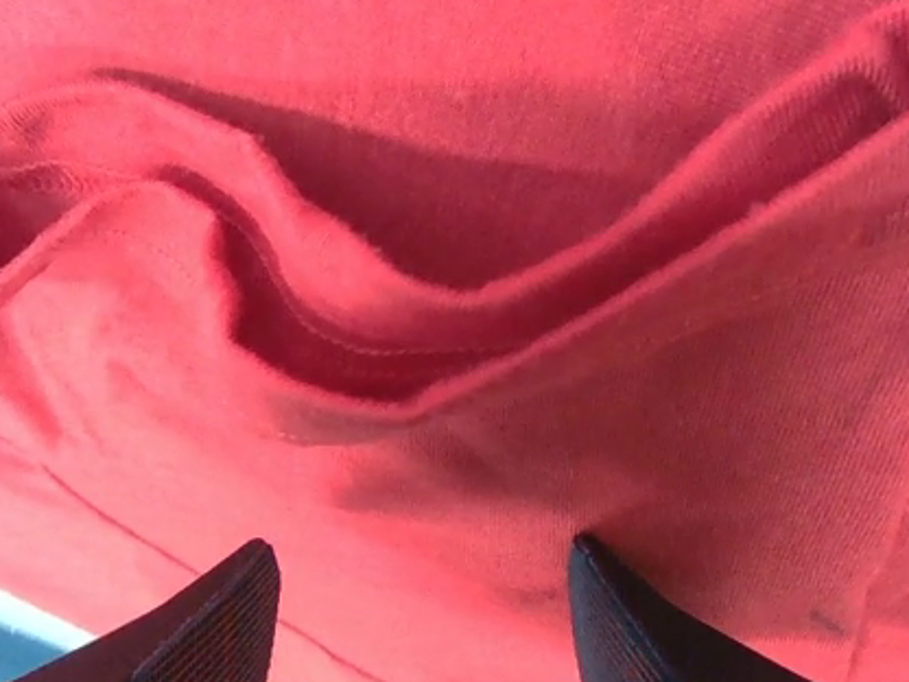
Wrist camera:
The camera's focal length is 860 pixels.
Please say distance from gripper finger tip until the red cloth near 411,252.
56 mm
